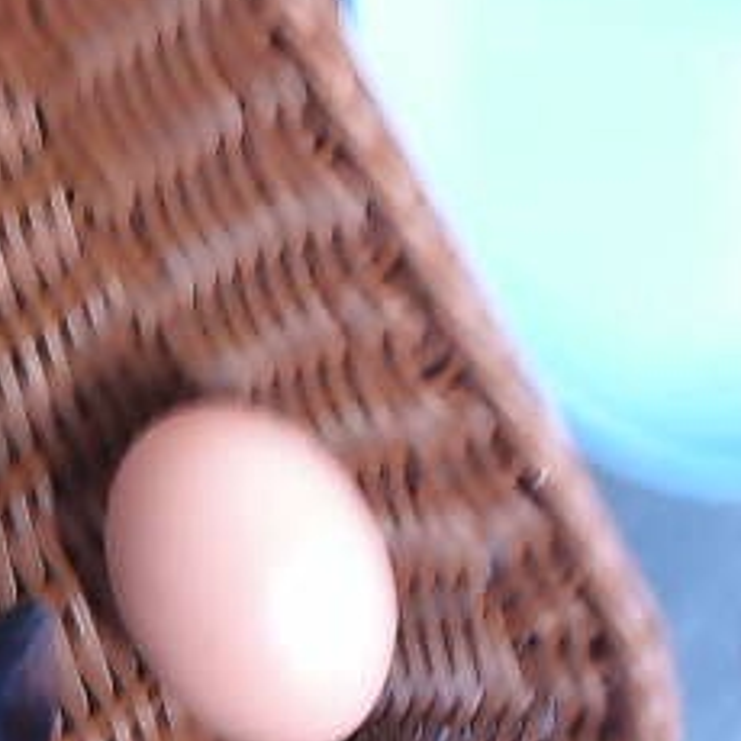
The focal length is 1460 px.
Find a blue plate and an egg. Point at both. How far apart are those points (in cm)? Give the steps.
Blue plate: at (739, 146), depth ~ 39.4 cm
Egg: at (243, 542), depth ~ 22.9 cm
Difference in the image plane ~ 13.7 cm
Depth difference = 39.4 - 22.9 = 16.5 cm
Total distance = sqrt(difference in the image plane**2 + depth difference**2) = sqrt(13.7**2 + 16.5**2) = 21.4 cm
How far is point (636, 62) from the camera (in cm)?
38.1
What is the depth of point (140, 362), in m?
0.269
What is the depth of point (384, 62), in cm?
33.3
